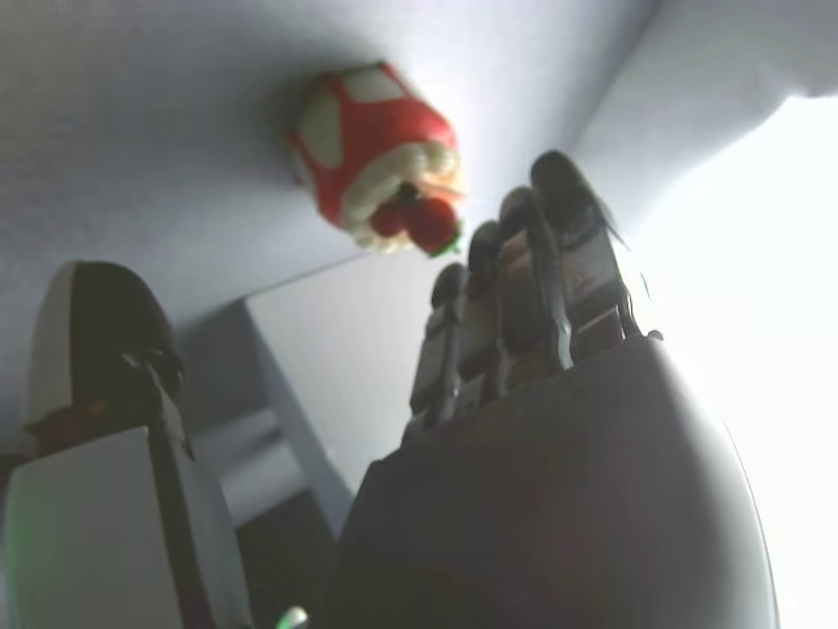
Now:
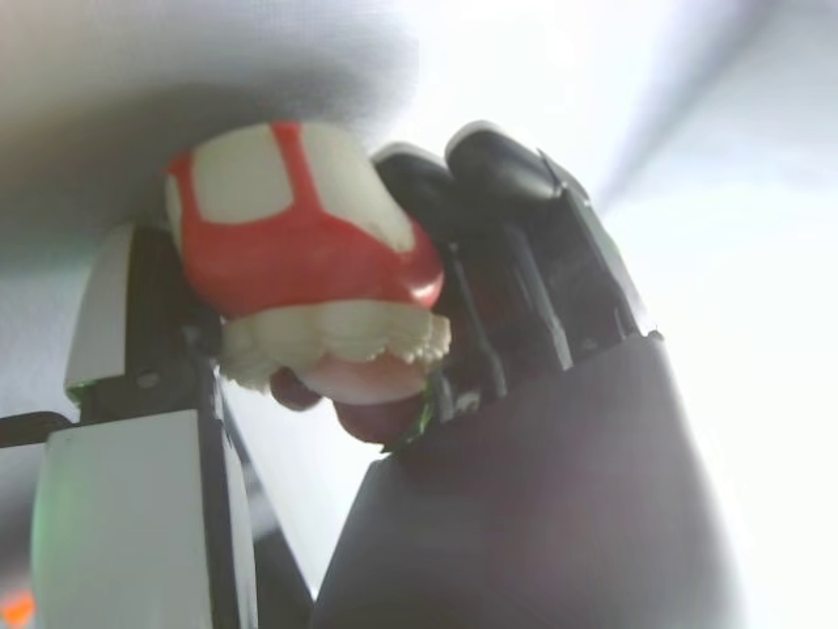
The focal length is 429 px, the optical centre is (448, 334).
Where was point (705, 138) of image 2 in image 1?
[628, 91]
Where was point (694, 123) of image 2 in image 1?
[620, 80]
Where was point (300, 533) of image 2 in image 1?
[314, 401]
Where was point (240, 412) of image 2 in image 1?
[258, 314]
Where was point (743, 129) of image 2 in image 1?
[655, 79]
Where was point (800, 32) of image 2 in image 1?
out of view
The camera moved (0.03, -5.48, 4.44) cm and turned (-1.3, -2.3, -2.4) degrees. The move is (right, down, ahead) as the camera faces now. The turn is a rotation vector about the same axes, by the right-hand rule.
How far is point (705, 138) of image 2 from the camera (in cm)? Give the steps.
Same point in image 1: (628, 91)
Lens distortion: small
Without the rotation = (628, 91) rotated by (1.3, 2.3, 2.4) degrees = (662, 82)
Parallax in y = 82 − 138 = -56 px
Pixels from centre = 82 − 334 = -252 px
Depth = (focal length × move down − pixels from centre × move ahead) / parallax = (429 × (-5.48) − (-252) × 4.44) / (-56) = (-2350.92 − (-1118.88)) / (-56) = -1232.04 / (-56) = 22.0 cm
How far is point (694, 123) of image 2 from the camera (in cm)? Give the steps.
Same point in image 1: (620, 80)
Lens distortion: small
Without the rotation = (620, 80) rotated by (1.3, 2.3, 2.4) degrees = (654, 70)
Parallax in y = 70 − 123 = -53 px
Pixels from centre = 70 − 334 = -264 px
Depth = (focal length × move down − pixels from centre × move ahead) / parallax = (429 × (-5.48) − (-264) × 4.44) / (-53) = (-2350.92 − (-1172.16)) / (-53) = -1178.76 / (-53) = 22.2 cm
